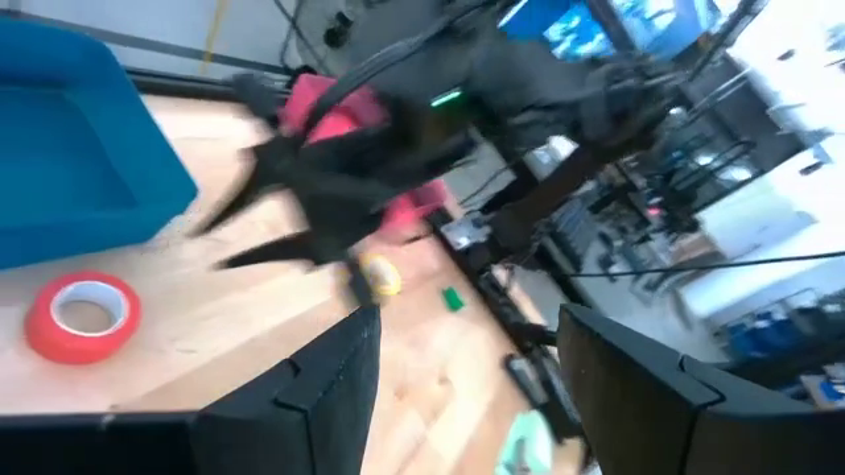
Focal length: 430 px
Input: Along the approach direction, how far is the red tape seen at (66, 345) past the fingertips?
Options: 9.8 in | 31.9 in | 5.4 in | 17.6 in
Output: 5.4 in
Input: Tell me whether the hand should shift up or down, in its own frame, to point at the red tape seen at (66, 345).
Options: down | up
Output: down
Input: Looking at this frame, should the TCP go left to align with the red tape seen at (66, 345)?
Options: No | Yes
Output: Yes
